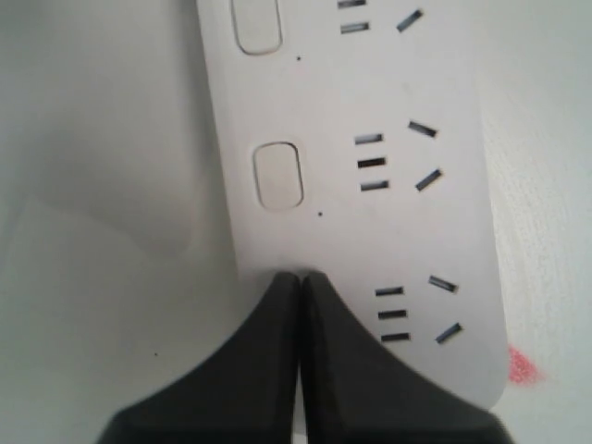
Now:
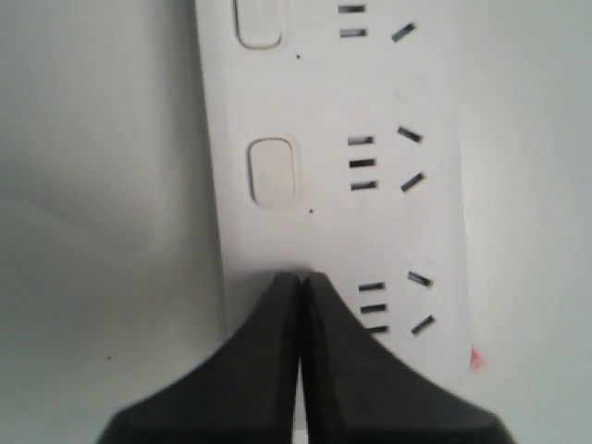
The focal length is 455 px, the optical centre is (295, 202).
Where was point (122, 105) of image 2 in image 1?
[124, 97]
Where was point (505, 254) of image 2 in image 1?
[567, 244]
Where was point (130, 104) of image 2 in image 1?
[132, 95]
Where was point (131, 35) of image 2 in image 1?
[129, 24]
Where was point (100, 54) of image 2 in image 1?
[100, 46]
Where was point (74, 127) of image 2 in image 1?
[81, 122]
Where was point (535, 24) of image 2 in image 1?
out of view
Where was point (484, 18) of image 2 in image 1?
out of view
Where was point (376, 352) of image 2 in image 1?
on the gripper
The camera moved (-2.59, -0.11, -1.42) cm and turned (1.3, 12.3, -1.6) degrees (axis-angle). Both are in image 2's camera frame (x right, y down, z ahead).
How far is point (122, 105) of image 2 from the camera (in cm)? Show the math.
In image 1: (124, 97)
Lens distortion: small
Corrected for the turn = (124, 97) rotated by (-1.3, -12.3, 1.6) degrees = (5, 90)
Disparity in x = 5 - 122 = -117 px
Pixels from centre = 5 - 295 = -290 px
Depth = (focal length · move right - pixels from centre · move ahead) / disparity = (455 · (-2.59) - (-290) · (-1.42)) / (-117) = (-1178.45 - 411.8) / (-117) = -1590.25 / (-117) = 13.6 cm
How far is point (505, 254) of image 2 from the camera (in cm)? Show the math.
In image 1: (567, 244)
Lens distortion: small
Corrected for the turn = (567, 244) rotated by (-1.3, -12.3, 1.6) degrees = (447, 256)
Disparity in x = 447 - 505 = -58 px
Pixels from centre = 447 - 295 = 152 px
Depth = (focal length · move right - pixels from centre · move ahead) / disparity = (455 · (-2.59) - 152 · (-1.42)) / (-58) = (-1178.45 - (-215.84)) / (-58) = -962.61 / (-58) = 16.6 cm
